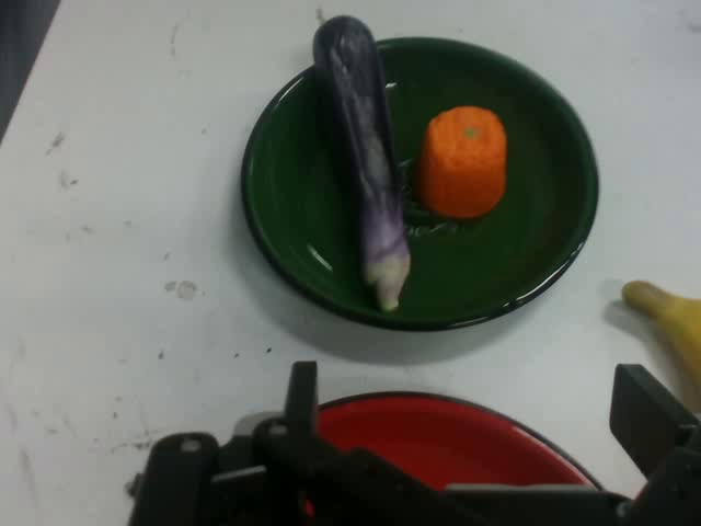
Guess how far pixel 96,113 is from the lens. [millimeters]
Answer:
Roughly 483 millimeters.
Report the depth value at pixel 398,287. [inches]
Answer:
Roughly 15.2 inches.
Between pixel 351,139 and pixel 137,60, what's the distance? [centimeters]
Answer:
Roughly 20.3 centimeters.
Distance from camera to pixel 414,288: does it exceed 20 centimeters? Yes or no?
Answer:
Yes.
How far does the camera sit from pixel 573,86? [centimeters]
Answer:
Roughly 48.3 centimeters.
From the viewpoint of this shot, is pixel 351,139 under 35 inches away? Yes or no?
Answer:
Yes.
